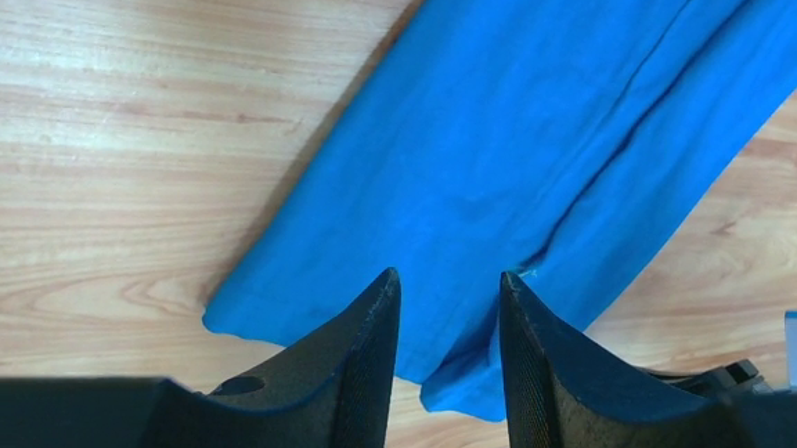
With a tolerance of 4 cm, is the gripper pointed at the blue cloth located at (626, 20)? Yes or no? No
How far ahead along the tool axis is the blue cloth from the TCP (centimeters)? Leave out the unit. 15.3
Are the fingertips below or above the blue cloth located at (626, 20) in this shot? Below
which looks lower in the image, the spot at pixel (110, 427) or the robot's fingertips The spot at pixel (110, 427)
